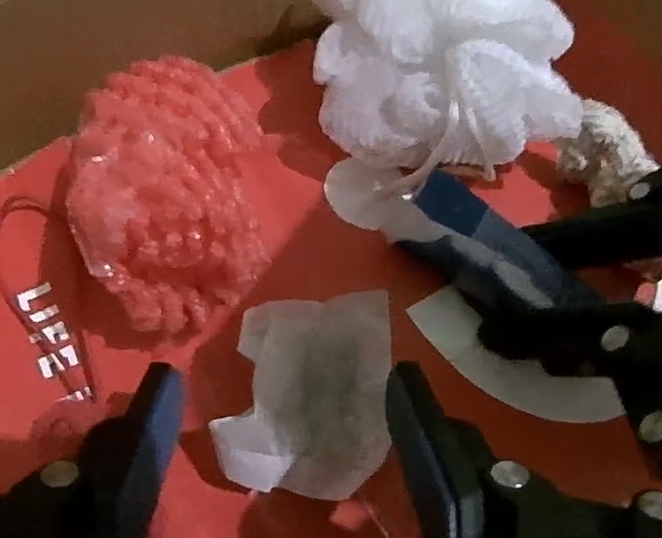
> Depth estimate for the spot at (93, 59), please. Tell me briefly.
Close to 6 inches.
> Which one is farther, camera-wise: the spot at (274, 72) or the spot at (81, 183)? Tell me briefly.
That's the spot at (274, 72).
> Guess how far the spot at (623, 8) is from the lens. Tell me briefly.
The depth is 8 inches.
> Is the spot at (173, 172) less than 2.3 inches out from the lens? Write 1 for yes and 0 for no.
0
> If I'm looking through this camera, how far away is the spot at (185, 457)? Tell me briefly.
5 inches.
> In this picture, how far from the camera is the spot at (355, 213)? Tell me briefly.
It's roughly 7 inches from the lens.
